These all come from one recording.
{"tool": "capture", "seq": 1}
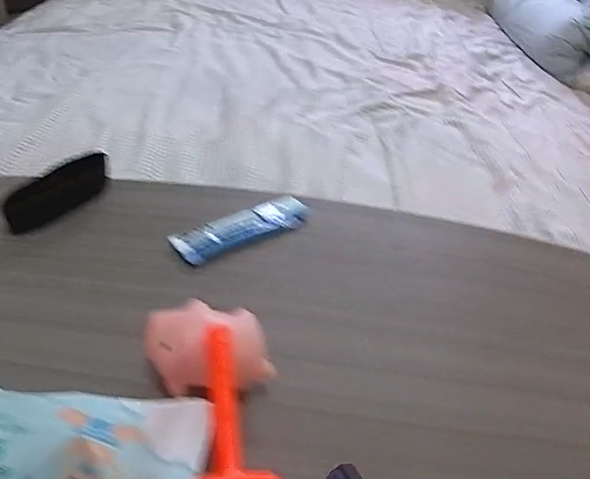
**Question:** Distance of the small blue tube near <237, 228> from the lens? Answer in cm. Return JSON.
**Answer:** {"result_cm": 28.7}

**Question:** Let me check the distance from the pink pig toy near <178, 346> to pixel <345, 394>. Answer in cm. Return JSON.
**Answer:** {"result_cm": 7.5}

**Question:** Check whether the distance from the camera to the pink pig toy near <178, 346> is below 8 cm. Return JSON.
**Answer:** {"result": false}

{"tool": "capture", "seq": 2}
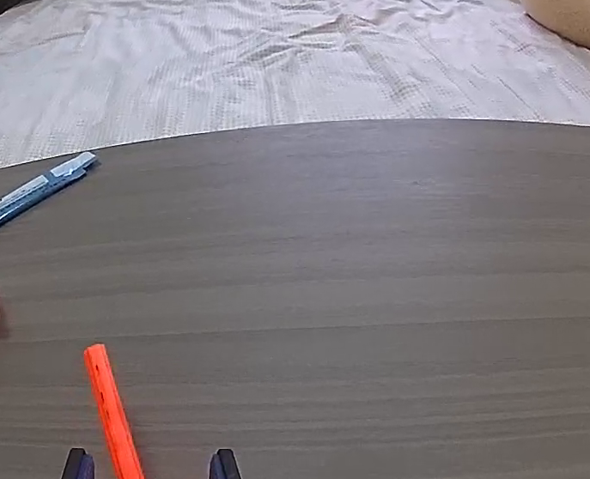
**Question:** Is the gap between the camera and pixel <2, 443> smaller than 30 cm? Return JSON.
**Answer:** {"result": true}

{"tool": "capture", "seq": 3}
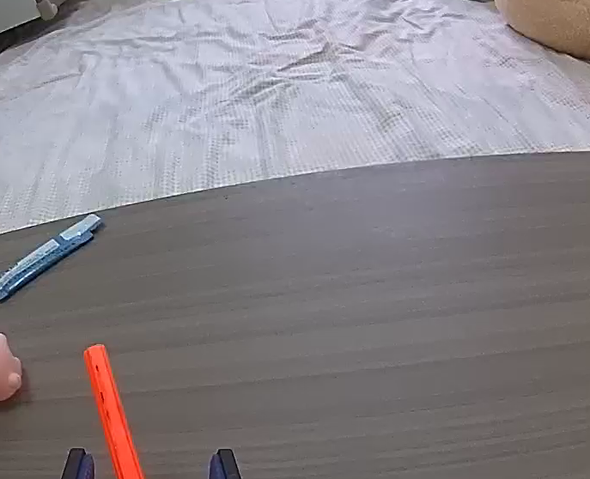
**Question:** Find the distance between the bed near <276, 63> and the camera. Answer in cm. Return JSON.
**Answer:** {"result_cm": 76.2}

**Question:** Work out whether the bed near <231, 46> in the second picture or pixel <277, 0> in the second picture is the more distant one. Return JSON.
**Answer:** {"result": "pixel <277, 0> in the second picture"}

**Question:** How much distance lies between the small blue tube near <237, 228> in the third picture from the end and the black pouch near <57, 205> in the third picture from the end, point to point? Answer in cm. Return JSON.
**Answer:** {"result_cm": 10.5}

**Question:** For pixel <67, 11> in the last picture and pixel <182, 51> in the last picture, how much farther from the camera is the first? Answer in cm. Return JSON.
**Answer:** {"result_cm": 58.1}

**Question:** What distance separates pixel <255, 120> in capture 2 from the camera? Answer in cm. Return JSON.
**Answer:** {"result_cm": 51.0}

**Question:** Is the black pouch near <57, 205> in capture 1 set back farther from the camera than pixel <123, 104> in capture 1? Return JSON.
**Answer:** {"result": false}

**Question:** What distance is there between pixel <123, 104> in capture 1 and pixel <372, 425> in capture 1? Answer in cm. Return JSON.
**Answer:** {"result_cm": 55.2}

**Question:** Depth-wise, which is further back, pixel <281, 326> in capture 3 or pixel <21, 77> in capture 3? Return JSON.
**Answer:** {"result": "pixel <21, 77> in capture 3"}

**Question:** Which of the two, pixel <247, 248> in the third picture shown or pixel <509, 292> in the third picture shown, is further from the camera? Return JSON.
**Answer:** {"result": "pixel <247, 248> in the third picture shown"}

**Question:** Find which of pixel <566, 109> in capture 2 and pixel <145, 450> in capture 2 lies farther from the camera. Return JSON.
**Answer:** {"result": "pixel <566, 109> in capture 2"}

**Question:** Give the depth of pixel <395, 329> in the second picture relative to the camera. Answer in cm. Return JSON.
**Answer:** {"result_cm": 18.4}

